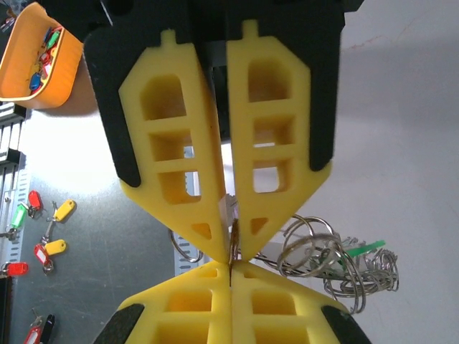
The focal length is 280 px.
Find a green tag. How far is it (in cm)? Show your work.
Position in the image: (21, 211)
Endpoints: (13, 227), (24, 207)
Span in the image = √((24 − 13)² + (227 − 207)²) = 23 px
True span ≈ 4.4 cm
Distance from the camera = focal length × true span / span in the image = 280 × 4.4 / 23 = 53.6 cm
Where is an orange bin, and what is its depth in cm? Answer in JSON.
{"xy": [32, 24], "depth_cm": 64.5}
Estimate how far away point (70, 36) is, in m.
0.583
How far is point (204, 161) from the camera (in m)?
0.073
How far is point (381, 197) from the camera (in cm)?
36.8
